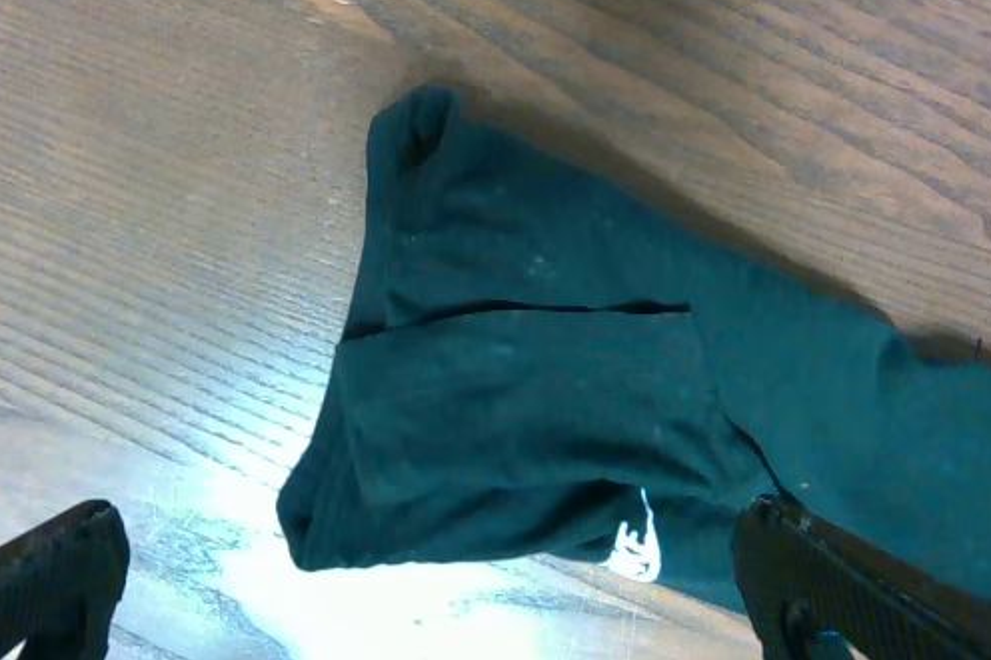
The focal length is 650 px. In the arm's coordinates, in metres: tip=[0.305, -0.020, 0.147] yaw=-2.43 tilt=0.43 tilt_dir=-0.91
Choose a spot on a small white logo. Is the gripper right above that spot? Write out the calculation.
Small white logo: pixel (634, 561)
Where the gripper would land: (421, 381)
Offset right in the image ≈ 0.085 m
Offset up in the image ≈ -0.072 m
Image right, in the arm's axes = (cos(yaw), sin(yaw)) = (cos(-2.43), sin(-2.43)) = (-0.757, -0.653)
Image up, in the arm's axes = (-sin(yaw), cos(yaw)) = (0.653, -0.757)
Move = offset right * image right + offset up * image up = 0.085 * (-0.757, -0.653) + (-0.072) * (0.653, -0.757) = (-0.111, -0.001) m
New position = tip + move = (0.305, -0.020) + (-0.111, -0.001) = (0.194, -0.021) m
Distance to move = sqrt((-0.111)^2 + (-0.001)^2) = 0.111 m
Lined up (within 0.02 m)? 0.111 >= 0.02, so no
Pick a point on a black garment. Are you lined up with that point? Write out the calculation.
Black garment: pixel (576, 351)
Where the gripper would land: (421, 381)
Offset right in the image ≈ 0.059 m
Offset up in the image ≈ 0.012 m
Image right, in the arm's axes = (cos(yaw), sin(yaw)) = (cos(-2.43), sin(-2.43)) = (-0.757, -0.653)
Image up, in the arm's axes = (-sin(yaw), cos(yaw)) = (0.653, -0.757)
Move = offset right * image right + offset up * image up = 0.059 * (-0.757, -0.653) + 0.012 * (0.653, -0.757) = (-0.037, -0.048) m
New position = tip + move = (0.305, -0.020) + (-0.037, -0.048) = (0.268, -0.068) m
Distance to move = sqrt((-0.037)^2 + (-0.048)^2) = 0.061 m
Lined up (within 0.02 m)? 0.061 >= 0.02, so no
